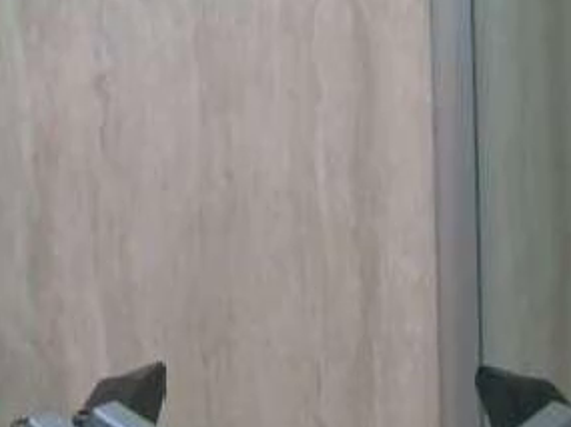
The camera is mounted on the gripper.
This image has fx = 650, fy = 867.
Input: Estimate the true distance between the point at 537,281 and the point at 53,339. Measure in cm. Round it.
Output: 46cm
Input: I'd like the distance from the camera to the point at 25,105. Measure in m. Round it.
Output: 0.61m
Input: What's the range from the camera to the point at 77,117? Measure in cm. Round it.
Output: 63cm
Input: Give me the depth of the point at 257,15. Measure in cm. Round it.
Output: 66cm
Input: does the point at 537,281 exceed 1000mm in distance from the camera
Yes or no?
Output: no
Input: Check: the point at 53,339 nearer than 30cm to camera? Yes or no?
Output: no
